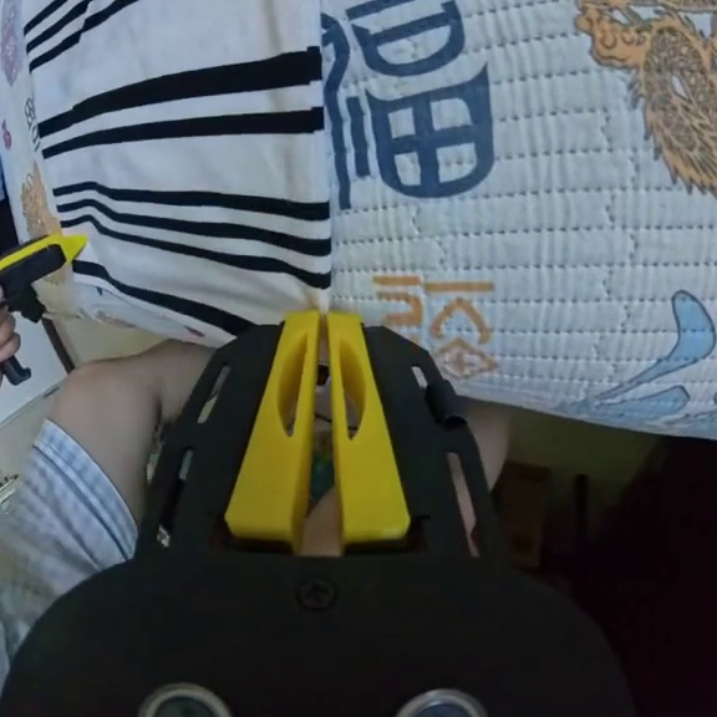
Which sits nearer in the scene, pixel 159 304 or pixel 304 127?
pixel 304 127

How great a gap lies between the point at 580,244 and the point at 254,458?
11.1 cm

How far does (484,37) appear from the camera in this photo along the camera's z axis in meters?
0.074

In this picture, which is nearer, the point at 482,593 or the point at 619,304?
the point at 482,593

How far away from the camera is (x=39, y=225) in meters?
0.297

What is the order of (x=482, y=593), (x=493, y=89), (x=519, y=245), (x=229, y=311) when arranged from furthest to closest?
(x=229, y=311)
(x=519, y=245)
(x=493, y=89)
(x=482, y=593)

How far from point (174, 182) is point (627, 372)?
218 millimetres

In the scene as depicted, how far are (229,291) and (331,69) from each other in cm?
12.0

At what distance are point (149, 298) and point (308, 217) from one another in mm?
162

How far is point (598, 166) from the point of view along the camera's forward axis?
0.266 ft

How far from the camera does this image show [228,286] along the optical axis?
0.173 metres

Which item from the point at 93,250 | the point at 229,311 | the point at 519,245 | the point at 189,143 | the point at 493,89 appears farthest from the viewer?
the point at 93,250

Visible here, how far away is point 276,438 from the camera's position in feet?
0.249

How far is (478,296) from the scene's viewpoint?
12.1 cm

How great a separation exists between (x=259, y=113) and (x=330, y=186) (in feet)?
0.132

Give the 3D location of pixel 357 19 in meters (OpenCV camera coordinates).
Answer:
(0.003, -0.113, 0.083)

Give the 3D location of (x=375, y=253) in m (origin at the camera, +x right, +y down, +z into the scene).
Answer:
(0.007, -0.041, 0.131)

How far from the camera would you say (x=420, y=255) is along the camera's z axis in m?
0.123

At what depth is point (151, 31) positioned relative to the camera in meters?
0.093

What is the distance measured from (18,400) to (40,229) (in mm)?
2432

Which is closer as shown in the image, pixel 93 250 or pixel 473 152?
pixel 473 152

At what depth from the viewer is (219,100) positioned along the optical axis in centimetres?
11.0

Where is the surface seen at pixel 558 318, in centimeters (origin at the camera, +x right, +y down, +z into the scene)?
(7.0, -1.3, 11.1)
